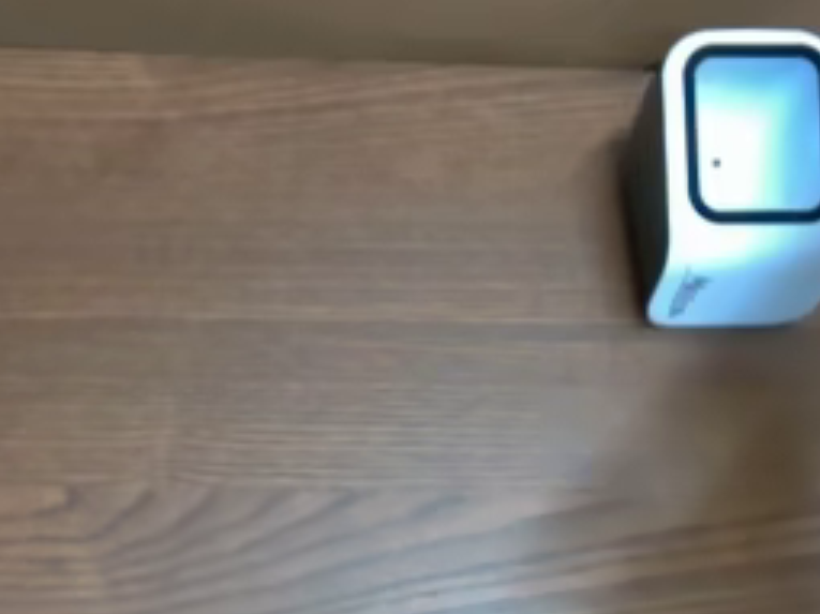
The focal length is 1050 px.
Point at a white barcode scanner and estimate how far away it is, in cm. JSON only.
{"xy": [738, 149], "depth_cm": 48.5}
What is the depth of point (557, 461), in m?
0.505
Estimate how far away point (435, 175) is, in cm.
55.8
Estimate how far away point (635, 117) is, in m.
0.580
